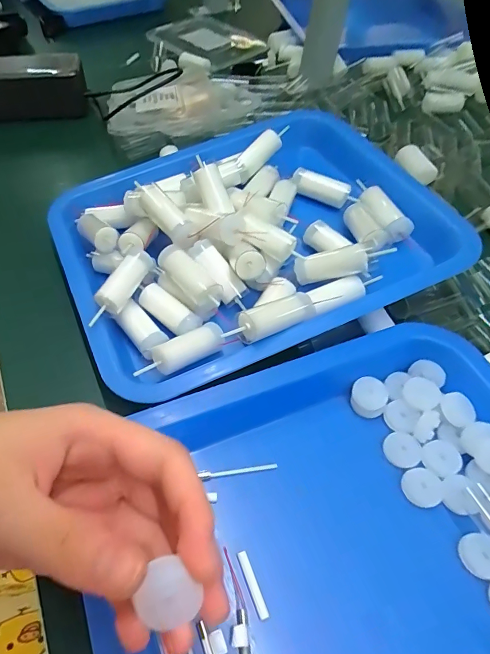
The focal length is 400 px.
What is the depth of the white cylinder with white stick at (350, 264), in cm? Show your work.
Opposite edges: (294, 271), (396, 251)
Real span ≈ 7.4 cm
Span in pixels = √((396 - 294)² + (271 - 251)²) = 104 px
Distance from the camera = focal length × real span / span in pixels = 400 × 7.4 / 104 = 28.5 cm
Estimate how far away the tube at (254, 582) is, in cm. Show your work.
Opposite edges: (240, 551), (265, 619)
Real span ≈ 3.7 cm
Span in pixels = √((265 - 240)² + (619 - 551)²) = 72 px
Distance from the camera = focal length × real span / span in pixels = 400 × 3.7 / 72 = 20.6 cm
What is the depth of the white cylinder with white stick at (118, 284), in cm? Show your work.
Opposite edges: (147, 253), (89, 326)
Real span ≈ 6.7 cm
Span in pixels = √((147 - 89)² + (326 - 253)²) = 93 px
Distance from the camera = focal length × real span / span in pixels = 400 × 6.7 / 93 = 28.8 cm
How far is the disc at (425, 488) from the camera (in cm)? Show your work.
Opposite edges: (401, 488), (443, 488)
Real span ≈ 2.4 cm
Span in pixels = 443 - 401 = 42 px
Distance from the camera = focal length × real span / span in pixels = 400 × 2.4 / 42 = 22.9 cm
